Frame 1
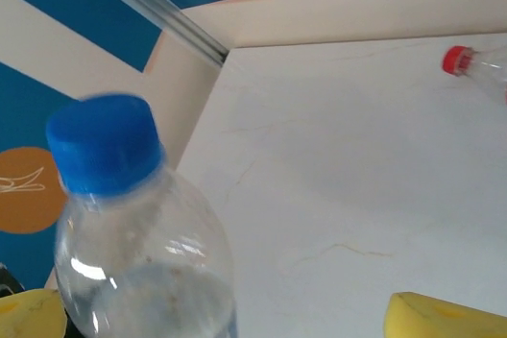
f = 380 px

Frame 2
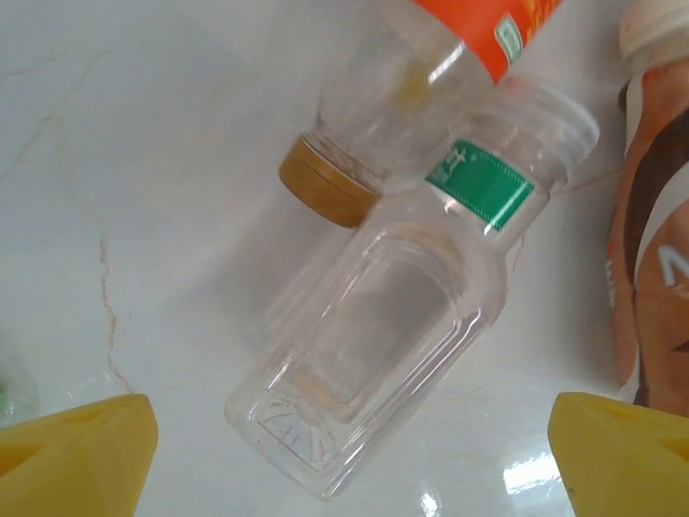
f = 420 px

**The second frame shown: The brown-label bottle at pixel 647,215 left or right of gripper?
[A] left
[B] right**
[B]

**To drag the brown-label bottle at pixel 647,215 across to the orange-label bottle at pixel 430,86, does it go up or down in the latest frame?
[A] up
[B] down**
[A]

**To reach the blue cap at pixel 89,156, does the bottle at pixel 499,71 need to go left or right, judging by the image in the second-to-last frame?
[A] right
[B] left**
[B]

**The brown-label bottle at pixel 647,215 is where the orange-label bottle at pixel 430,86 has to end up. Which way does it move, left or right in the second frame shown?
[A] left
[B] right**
[B]

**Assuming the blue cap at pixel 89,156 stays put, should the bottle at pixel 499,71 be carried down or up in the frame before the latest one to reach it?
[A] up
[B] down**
[B]

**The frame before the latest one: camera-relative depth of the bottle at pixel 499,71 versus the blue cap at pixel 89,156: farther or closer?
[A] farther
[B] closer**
[A]

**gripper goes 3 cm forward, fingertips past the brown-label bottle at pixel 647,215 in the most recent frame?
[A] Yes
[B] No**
[B]

